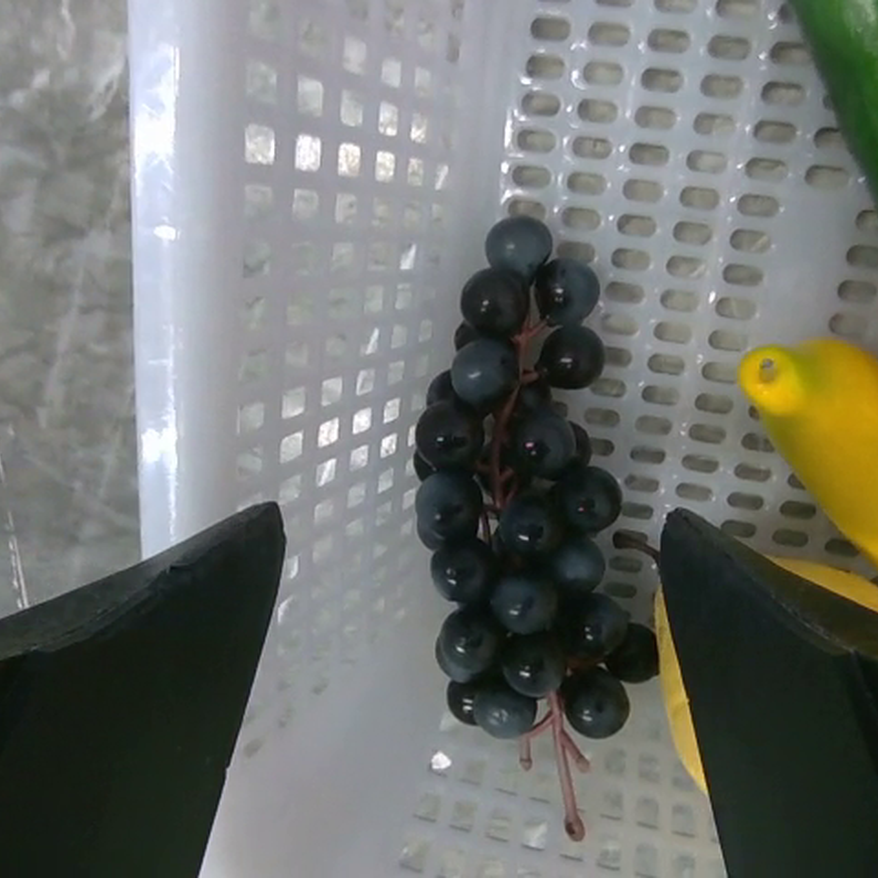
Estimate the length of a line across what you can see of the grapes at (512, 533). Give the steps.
Actual size ≈ 5.2 cm
Edges: (427, 547), (617, 518)
Size in the image = √((617 − 427)² + (547 − 518)²) = 192 px
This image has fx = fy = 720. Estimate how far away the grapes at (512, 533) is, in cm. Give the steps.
Distance = focal length × actual size / size in the image = 720 × 5.2 / 192 = 19.5 cm
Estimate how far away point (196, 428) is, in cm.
13.3
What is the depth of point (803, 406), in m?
0.172
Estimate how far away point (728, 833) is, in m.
0.105
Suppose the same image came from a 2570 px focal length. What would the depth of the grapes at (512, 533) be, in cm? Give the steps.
Distance = focal length × actual size / size in the image = 2570 × 5.2 / 192 = 69.6 cm
